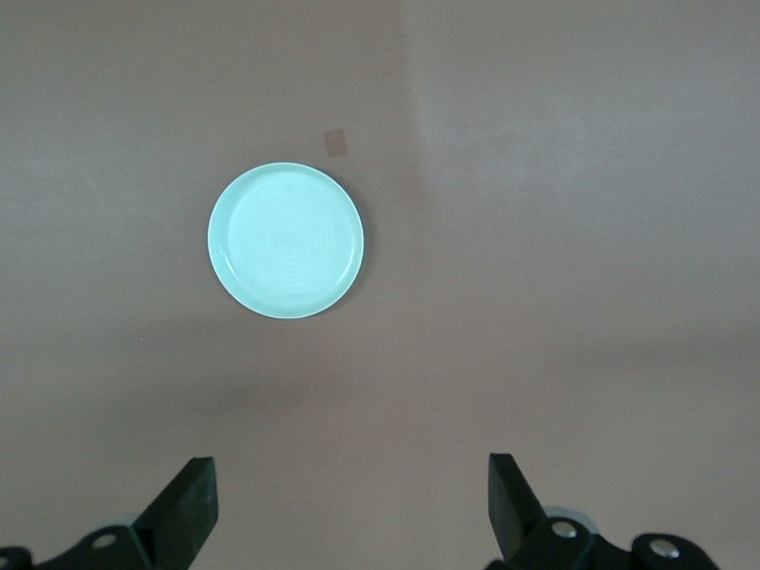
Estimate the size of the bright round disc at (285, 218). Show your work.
Actual span ≈ 18.6 cm
Endpoints: (285, 163), (285, 317)
Span in pixels = 317 - 163 = 154 px
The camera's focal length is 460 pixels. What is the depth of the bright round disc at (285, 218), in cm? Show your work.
Distance from the camera = focal length · actual span / span in pixels = 460 · 18.6 / 154 = 55.6 cm
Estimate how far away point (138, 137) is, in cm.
53.9
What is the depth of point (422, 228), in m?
0.56
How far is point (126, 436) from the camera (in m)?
0.60
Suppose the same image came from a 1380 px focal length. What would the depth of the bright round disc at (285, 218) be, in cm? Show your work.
Distance from the camera = focal length · actual span / span in pixels = 1380 · 18.6 / 154 = 166.7 cm
